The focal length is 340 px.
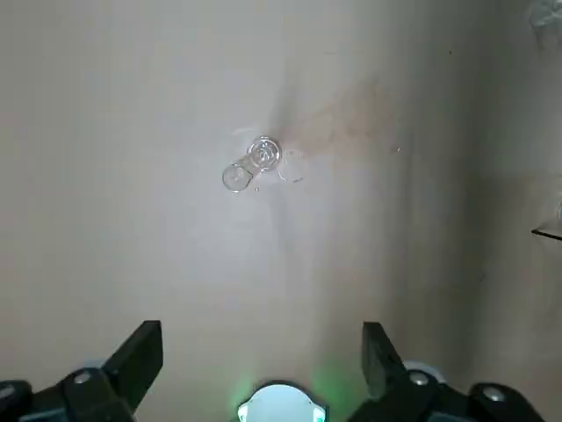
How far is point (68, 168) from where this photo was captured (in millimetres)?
625

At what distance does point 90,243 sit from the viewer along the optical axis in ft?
2.183

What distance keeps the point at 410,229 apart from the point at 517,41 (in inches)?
13.05

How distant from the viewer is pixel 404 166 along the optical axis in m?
0.582

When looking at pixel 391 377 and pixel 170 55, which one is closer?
pixel 391 377

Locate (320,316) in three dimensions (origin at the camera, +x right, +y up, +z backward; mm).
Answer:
(74, -198, -674)

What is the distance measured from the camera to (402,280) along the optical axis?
0.640 meters

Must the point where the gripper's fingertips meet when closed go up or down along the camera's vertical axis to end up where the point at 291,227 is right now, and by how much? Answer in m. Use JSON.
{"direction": "up", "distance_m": 0.030}

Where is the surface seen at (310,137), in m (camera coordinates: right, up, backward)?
(0.047, 0.133, -0.580)

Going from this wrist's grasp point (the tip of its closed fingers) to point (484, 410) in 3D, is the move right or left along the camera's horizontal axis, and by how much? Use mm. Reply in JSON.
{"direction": "right", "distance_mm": 59}

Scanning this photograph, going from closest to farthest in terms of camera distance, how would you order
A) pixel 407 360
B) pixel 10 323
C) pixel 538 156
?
pixel 538 156, pixel 407 360, pixel 10 323

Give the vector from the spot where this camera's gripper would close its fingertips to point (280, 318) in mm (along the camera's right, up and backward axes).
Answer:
(4, -155, -526)

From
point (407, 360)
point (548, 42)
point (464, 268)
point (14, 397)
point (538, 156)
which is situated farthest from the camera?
point (407, 360)

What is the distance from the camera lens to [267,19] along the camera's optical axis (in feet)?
1.750

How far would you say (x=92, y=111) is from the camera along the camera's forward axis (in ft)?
1.946

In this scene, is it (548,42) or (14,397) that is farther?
(548,42)

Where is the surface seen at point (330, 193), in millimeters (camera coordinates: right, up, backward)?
(85, 39, -604)

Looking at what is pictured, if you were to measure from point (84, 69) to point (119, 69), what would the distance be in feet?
0.204

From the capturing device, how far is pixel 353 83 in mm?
551

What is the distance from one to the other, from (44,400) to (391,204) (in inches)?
22.56

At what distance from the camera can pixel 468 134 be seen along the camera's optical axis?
56.0 centimetres

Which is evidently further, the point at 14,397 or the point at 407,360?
the point at 407,360

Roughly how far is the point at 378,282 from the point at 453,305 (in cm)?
15.1

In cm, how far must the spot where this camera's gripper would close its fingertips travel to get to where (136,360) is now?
5.7

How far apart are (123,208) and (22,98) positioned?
253 mm

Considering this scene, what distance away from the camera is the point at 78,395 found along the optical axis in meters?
0.089

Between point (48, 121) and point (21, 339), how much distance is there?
48.8 centimetres
